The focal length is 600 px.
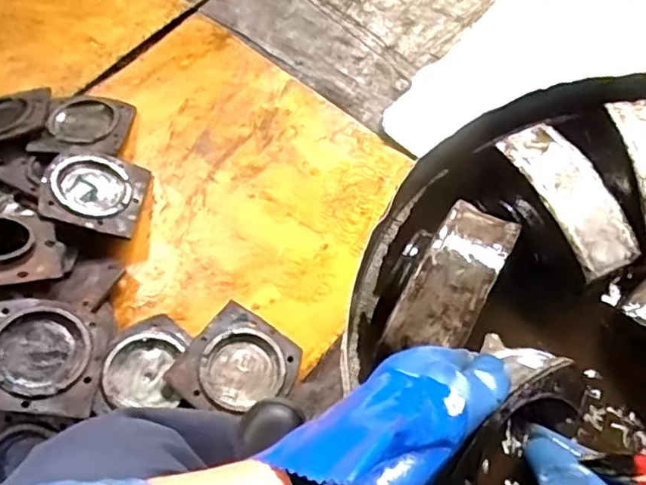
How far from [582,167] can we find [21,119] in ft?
3.537

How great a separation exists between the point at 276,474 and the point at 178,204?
81.4cm

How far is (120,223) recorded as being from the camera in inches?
40.82

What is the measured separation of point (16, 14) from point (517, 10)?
1194 millimetres

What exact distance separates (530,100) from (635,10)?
2.731ft

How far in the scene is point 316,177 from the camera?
105.8 cm

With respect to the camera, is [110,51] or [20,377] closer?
[20,377]

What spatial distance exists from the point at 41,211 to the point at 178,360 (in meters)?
0.375

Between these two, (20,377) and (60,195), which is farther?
(60,195)

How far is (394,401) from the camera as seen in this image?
360 mm

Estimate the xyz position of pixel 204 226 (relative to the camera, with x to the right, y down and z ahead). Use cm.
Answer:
(-20.5, -2.8, 105.5)

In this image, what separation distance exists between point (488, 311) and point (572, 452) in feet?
0.490

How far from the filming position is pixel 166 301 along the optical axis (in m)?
0.991

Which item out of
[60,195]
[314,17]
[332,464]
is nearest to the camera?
[332,464]

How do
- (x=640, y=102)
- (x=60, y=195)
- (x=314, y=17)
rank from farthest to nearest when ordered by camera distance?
(x=314, y=17) → (x=60, y=195) → (x=640, y=102)

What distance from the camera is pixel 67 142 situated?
113.3cm

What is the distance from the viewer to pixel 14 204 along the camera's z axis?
1.102 m

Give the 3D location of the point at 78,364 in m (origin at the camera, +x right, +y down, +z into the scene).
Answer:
(-0.337, 0.169, 0.843)

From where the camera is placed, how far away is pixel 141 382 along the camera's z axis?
2.848ft

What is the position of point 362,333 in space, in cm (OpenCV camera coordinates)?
(3.6, 8.3, 55.2)

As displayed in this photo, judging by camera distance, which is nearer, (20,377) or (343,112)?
(20,377)

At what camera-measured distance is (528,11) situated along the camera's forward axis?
120.4 centimetres

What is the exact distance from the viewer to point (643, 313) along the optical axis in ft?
1.622
